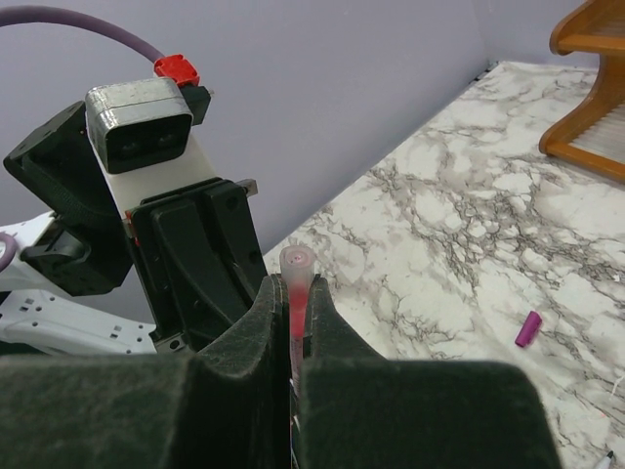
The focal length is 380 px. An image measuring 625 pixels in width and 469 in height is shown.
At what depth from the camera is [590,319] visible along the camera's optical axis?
399mm

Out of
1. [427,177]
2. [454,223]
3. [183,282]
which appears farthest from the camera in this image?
[427,177]

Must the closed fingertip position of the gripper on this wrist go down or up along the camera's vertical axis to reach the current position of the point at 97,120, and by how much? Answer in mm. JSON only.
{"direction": "up", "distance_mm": 70}

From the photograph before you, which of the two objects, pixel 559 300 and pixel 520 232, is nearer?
pixel 559 300

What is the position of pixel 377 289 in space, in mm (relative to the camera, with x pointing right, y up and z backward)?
(92, -78, -572)

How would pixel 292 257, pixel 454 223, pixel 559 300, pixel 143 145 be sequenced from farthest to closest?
pixel 454 223 → pixel 559 300 → pixel 143 145 → pixel 292 257

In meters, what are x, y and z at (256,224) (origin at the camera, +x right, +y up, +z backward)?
(-0.122, 0.027, -0.789)

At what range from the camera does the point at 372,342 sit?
517 millimetres

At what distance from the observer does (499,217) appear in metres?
0.54

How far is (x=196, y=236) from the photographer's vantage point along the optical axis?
198mm

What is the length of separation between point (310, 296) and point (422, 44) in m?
0.78

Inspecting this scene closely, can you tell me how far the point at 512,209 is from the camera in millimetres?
537

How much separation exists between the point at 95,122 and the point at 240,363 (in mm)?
149

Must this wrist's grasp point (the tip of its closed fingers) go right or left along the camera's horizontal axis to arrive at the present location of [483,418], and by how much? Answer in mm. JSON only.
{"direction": "right", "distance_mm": 19}

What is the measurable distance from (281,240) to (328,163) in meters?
0.19

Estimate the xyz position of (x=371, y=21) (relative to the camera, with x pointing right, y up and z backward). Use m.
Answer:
(0.103, 0.395, -0.697)

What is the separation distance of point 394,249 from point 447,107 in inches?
14.17

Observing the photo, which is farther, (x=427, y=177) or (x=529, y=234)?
(x=427, y=177)

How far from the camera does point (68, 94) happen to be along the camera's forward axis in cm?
56.0

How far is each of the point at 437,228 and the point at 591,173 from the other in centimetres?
21.3

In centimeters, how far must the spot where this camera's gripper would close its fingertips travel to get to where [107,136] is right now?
10.6

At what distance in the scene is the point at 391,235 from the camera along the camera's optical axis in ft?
2.06

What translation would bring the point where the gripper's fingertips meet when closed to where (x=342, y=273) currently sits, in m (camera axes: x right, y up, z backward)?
(0.050, -0.039, -0.482)

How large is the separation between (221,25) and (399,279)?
1.593 ft

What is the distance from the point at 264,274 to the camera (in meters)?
0.21

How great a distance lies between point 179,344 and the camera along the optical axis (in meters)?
0.23
